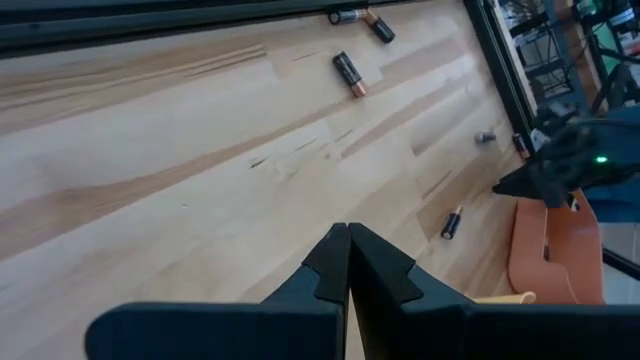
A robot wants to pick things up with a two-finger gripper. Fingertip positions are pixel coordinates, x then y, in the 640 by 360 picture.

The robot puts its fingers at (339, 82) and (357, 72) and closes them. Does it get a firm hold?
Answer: Yes

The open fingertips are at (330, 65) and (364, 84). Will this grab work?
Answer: No

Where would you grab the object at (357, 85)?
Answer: [[335, 85], [359, 66]]

